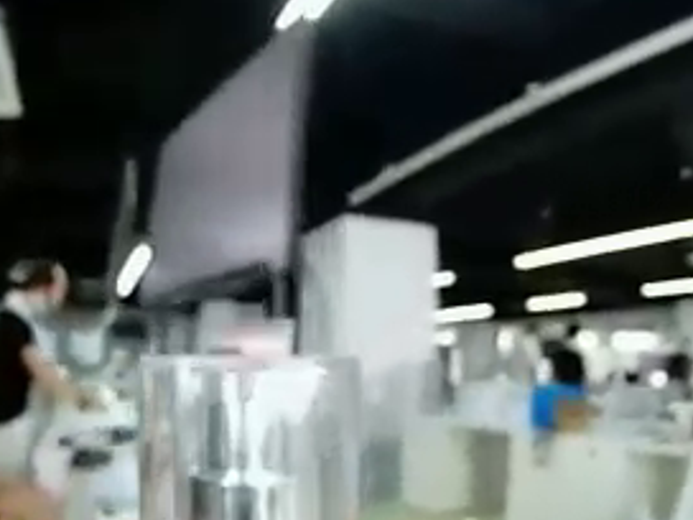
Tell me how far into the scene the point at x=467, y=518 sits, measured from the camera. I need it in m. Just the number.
3.534
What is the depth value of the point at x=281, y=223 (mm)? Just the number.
624
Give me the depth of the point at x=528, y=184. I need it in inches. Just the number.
178.1
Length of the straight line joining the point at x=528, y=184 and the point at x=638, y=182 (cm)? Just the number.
98.4
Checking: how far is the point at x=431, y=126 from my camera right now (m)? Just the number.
3.919
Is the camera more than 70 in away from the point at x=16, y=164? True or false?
True
